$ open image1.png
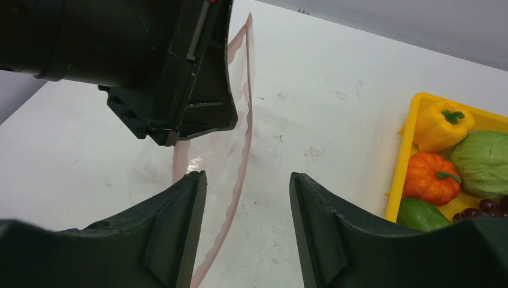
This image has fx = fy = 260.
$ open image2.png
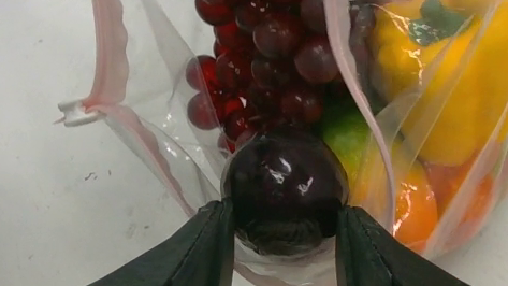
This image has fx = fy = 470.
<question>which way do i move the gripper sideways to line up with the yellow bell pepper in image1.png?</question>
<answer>right</answer>
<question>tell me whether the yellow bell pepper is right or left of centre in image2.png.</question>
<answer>right</answer>
